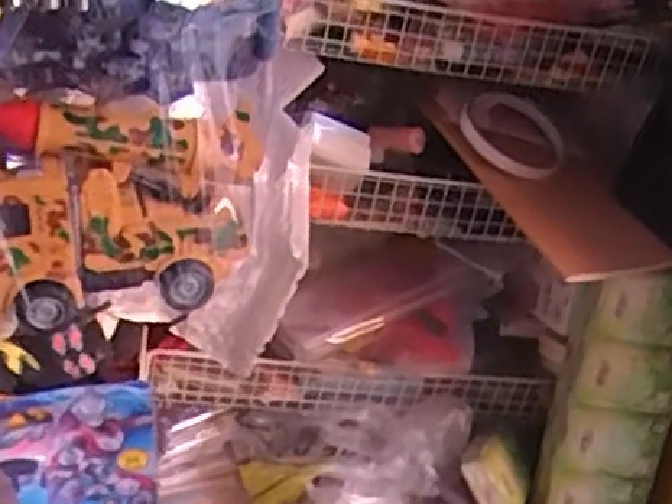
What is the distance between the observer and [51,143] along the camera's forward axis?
49.0cm

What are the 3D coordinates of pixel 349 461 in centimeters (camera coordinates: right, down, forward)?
(1.0, 15.7, 70.7)

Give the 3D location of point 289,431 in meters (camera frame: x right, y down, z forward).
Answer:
(-0.036, 0.140, 0.738)

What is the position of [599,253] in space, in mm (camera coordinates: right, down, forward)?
(175, 1, 627)

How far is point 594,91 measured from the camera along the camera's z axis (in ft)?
2.239

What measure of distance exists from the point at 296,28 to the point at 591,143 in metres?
0.240

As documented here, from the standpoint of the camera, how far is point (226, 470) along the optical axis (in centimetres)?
75.4

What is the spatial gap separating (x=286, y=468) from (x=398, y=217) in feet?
0.669

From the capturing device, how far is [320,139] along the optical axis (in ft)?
2.142

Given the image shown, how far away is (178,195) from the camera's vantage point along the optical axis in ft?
1.709

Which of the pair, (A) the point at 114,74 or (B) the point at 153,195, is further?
(B) the point at 153,195

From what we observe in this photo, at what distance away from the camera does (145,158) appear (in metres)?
0.500

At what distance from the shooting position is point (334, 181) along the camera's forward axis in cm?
66.5

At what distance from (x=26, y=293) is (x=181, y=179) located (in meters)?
0.100

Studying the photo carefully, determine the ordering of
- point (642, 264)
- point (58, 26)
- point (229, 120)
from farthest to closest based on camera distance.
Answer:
point (642, 264), point (229, 120), point (58, 26)

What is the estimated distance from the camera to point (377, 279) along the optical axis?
0.755 m

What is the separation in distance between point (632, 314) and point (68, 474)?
39.1 centimetres

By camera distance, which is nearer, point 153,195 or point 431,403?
point 153,195

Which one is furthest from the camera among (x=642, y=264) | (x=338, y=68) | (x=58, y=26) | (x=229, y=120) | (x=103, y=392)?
(x=338, y=68)

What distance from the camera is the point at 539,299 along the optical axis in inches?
29.31

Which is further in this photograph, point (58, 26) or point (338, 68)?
point (338, 68)

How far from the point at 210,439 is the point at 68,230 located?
0.298 meters

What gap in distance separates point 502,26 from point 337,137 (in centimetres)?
13.3
